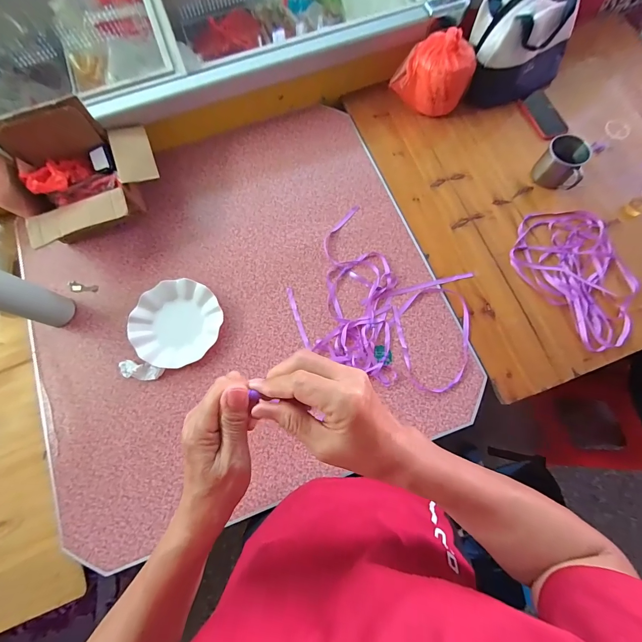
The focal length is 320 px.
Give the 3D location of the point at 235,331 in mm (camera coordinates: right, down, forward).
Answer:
(-178, 22, 668)

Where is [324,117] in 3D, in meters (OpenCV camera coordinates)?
(0.008, -0.508, 0.798)

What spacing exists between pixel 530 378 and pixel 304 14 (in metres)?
1.259

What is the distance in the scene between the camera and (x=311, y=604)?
0.788ft

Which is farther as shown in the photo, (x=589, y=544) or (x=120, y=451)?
(x=120, y=451)

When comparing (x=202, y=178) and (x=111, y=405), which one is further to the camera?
(x=202, y=178)

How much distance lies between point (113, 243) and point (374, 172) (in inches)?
24.48

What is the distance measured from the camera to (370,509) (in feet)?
1.206

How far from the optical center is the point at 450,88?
0.730m

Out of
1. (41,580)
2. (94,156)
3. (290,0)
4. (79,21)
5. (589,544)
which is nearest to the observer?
(589,544)

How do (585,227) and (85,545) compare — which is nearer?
(85,545)

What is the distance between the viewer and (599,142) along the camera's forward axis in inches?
30.54

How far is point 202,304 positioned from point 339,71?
25.05 inches

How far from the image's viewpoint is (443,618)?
0.610ft

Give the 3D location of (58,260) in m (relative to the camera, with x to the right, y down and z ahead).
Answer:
(-0.588, -0.136, 0.713)

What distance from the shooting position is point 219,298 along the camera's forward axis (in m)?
0.686

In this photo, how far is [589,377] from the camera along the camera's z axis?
3.356ft

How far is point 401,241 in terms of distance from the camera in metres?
0.718

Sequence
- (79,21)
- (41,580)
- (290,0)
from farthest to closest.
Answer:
1. (290,0)
2. (79,21)
3. (41,580)

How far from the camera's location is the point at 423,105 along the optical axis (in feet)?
2.493

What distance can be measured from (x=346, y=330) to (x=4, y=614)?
781 millimetres

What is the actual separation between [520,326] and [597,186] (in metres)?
0.413

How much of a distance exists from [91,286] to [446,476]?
0.769 meters
